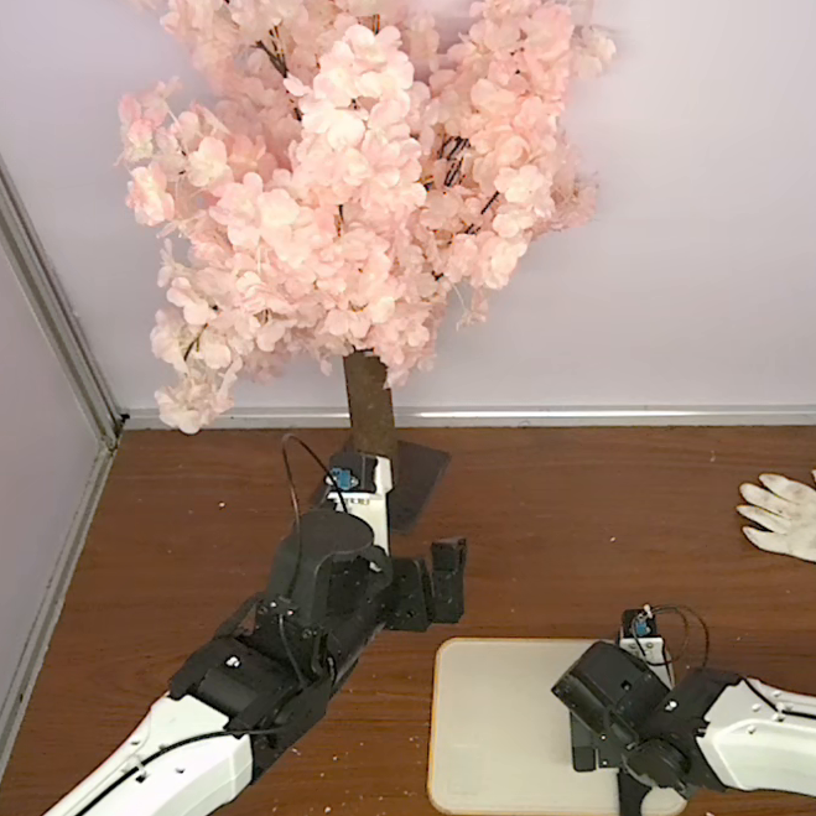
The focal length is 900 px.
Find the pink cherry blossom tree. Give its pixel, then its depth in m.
(329, 230), 0.659 m
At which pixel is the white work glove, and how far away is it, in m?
(784, 514), 1.123 m
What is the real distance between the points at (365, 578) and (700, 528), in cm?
61.2
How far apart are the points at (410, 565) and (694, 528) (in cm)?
52.2
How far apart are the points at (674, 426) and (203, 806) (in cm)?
84.9
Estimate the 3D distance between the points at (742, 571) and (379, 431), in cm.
47.0
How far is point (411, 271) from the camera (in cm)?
77.4
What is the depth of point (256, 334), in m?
0.77
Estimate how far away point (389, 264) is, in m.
0.74
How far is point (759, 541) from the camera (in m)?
1.10
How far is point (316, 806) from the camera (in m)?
0.90
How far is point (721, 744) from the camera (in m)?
0.61
